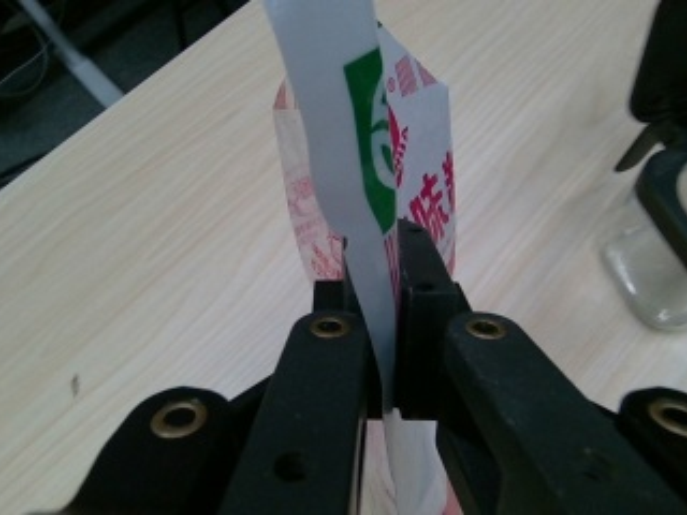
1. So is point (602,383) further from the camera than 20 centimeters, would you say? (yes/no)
Yes.
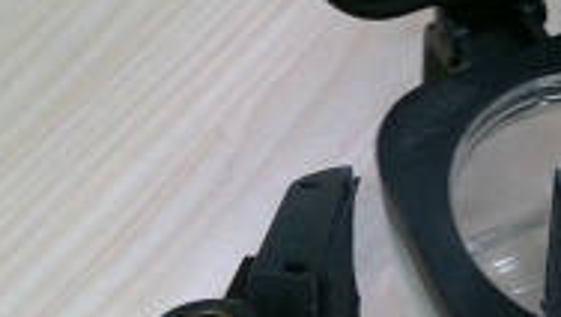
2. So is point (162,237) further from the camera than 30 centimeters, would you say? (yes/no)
No.
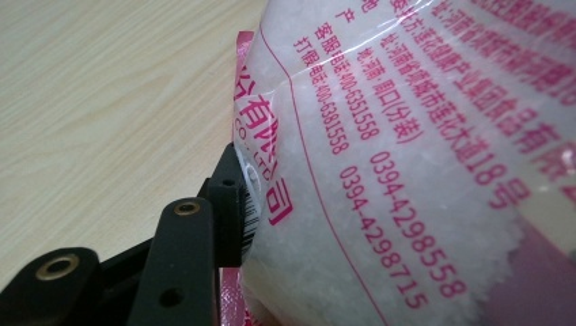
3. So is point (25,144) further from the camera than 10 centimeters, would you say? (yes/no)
Yes.
